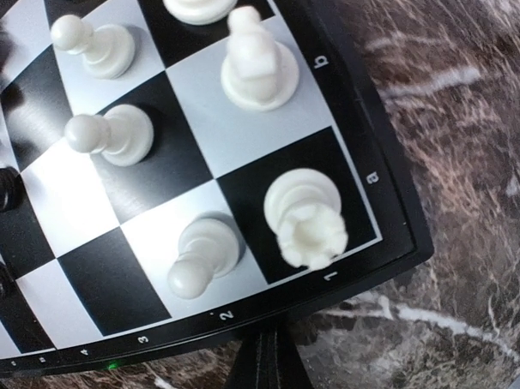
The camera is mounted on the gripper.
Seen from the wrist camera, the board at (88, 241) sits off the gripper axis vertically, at 4 centimetres up.
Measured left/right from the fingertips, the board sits 5 centimetres left.
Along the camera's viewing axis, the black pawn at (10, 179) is 7 centimetres out.
